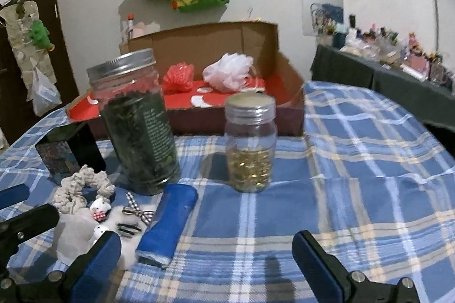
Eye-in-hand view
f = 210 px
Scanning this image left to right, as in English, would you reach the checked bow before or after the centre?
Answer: before
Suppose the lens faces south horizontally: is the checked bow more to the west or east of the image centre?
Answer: east
